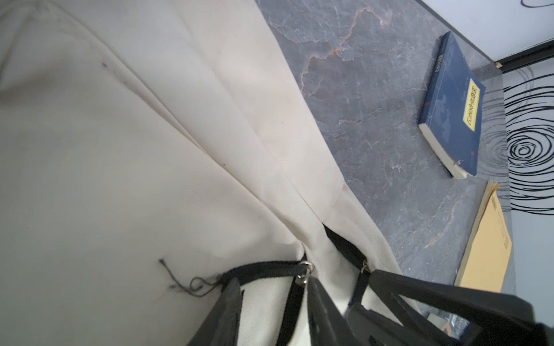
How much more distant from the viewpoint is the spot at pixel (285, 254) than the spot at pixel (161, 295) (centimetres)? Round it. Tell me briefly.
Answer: About 4 centimetres further away.
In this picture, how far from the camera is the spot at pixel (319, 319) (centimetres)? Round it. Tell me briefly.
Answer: I'd estimate 7 centimetres.
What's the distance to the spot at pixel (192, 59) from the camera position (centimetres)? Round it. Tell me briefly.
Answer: Approximately 9 centimetres.
